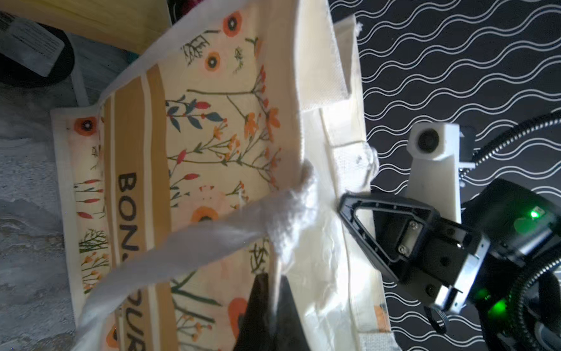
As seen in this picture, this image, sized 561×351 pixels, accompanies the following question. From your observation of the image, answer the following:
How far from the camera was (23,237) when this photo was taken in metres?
0.194

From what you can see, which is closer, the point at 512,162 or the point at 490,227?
the point at 490,227

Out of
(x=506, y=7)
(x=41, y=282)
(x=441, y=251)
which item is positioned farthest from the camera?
(x=506, y=7)

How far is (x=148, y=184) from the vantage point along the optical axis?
17.0 cm

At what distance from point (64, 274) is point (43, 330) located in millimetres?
45

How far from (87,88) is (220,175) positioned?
249 millimetres

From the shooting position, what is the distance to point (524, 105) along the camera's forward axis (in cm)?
39.2

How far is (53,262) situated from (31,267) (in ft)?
0.048

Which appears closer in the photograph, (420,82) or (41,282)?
(41,282)

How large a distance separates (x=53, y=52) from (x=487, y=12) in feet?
2.187

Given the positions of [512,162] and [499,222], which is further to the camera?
[512,162]

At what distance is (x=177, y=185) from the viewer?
155 mm

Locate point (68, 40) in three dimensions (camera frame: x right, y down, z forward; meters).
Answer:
(-0.237, -0.140, 0.225)

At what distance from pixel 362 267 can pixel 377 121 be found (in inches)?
15.23

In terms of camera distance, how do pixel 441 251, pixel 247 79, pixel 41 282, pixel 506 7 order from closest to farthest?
pixel 247 79
pixel 441 251
pixel 41 282
pixel 506 7

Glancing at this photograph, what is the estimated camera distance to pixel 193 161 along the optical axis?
14.9 cm

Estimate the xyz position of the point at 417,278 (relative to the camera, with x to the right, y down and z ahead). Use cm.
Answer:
(10.9, 7.6, 17.6)

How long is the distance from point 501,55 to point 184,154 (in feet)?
1.855

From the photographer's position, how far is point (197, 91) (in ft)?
0.460

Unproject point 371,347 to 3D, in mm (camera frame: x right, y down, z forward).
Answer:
(75, 133, 185)

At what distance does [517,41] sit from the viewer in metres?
0.384

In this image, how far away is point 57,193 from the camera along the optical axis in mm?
219

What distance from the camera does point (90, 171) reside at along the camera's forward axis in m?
0.230
